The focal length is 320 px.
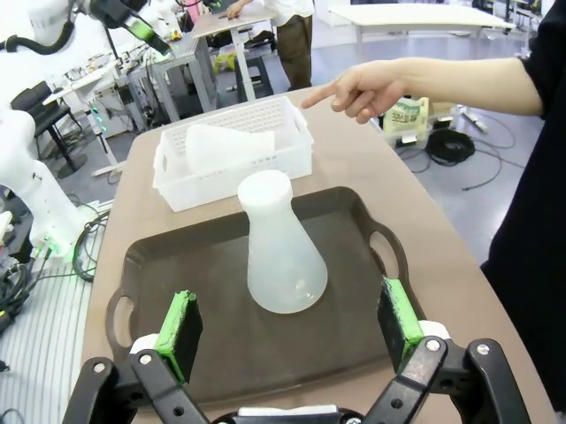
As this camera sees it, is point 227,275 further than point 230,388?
Yes

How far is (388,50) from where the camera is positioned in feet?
11.157

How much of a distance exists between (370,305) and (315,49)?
4.011m

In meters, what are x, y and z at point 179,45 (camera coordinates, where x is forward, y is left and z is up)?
(2.267, 0.860, 1.440)

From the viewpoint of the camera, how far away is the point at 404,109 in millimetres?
1734

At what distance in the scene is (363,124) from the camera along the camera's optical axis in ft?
2.215

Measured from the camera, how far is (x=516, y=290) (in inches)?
14.06

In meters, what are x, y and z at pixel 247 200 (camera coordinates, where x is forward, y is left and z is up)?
(0.288, 0.033, 0.018)

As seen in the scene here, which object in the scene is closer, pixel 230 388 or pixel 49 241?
pixel 230 388

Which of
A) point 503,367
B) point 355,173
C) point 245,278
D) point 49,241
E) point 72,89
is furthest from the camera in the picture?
point 72,89

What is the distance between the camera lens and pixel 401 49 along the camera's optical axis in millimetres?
3434

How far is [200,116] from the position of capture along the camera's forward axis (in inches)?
33.31

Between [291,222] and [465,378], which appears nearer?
[465,378]

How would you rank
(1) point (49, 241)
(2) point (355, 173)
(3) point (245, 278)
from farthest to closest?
(1) point (49, 241) → (2) point (355, 173) → (3) point (245, 278)

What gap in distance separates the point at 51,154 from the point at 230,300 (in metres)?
3.905

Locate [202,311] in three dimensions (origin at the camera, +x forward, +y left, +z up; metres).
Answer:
(0.416, 0.110, -0.123)

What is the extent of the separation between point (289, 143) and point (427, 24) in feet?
4.346

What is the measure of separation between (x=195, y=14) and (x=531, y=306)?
455.3 cm

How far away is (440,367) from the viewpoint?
80mm

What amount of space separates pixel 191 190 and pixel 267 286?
258 millimetres

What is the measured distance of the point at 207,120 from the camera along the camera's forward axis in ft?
2.124

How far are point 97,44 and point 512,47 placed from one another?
5207 mm

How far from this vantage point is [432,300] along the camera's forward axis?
37.2 centimetres
